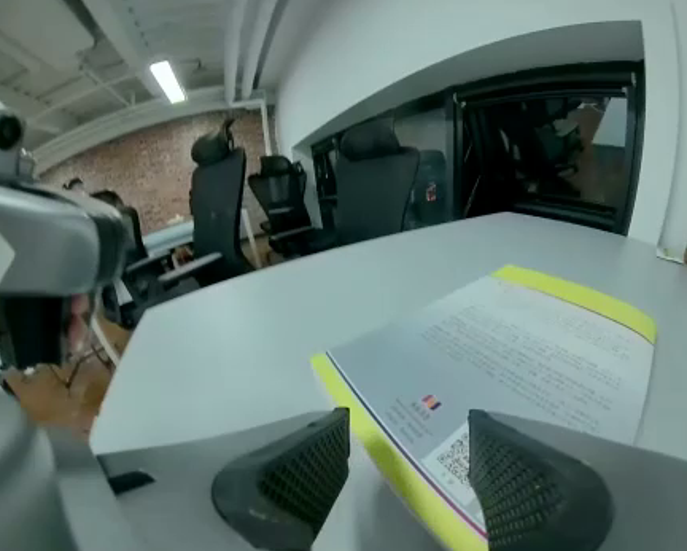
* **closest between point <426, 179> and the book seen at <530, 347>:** book seen at <530, 347>
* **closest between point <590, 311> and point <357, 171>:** point <590, 311>
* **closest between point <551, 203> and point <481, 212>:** point <551, 203>
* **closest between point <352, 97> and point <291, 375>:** point <291, 375>
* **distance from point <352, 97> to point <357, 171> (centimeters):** 67.7
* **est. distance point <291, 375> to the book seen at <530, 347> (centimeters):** 18.4
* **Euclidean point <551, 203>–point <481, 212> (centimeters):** 45.2
